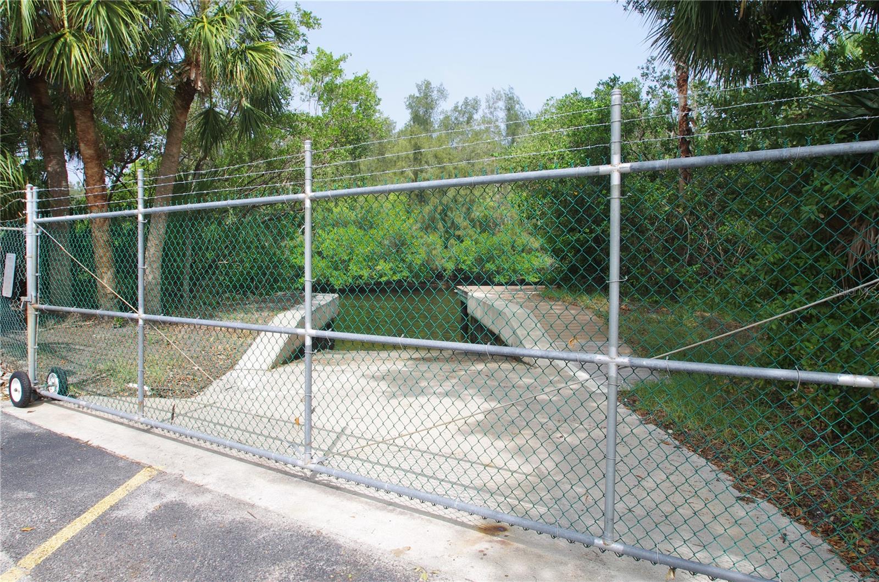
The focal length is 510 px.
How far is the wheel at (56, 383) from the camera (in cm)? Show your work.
Opposite edges: (57, 367), (57, 394)
True size ≈ 29.1 cm
Size in pixels = 394 - 367 = 27 px
Distance from the camera = focal length * true size / size in pixels = 510 * 29.1 / 27 = 549.7 cm
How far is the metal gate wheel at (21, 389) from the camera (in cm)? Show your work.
Opposite edges: (19, 371), (19, 407)
True size ≈ 37.1 cm
Size in pixels = 407 - 371 = 36 px
Distance from the camera = focal length * true size / size in pixels = 510 * 37.1 / 36 = 525.6 cm
